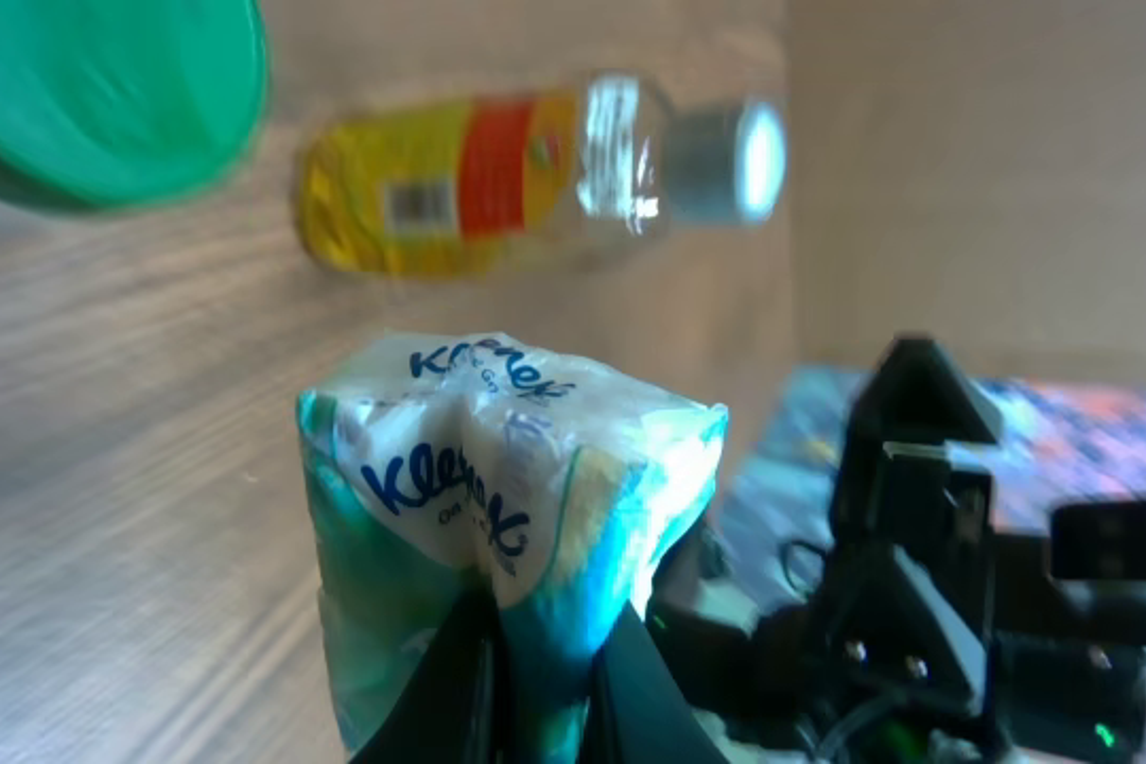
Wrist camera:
Estimate the yellow bottle's real width, not how big it looks in the image. Report lengths in centimetres. Roughly is fine. Digits only. 5
How far does the yellow bottle lie from the point of view of this shot in centimetres? Roughly is fine. Digits only. 21
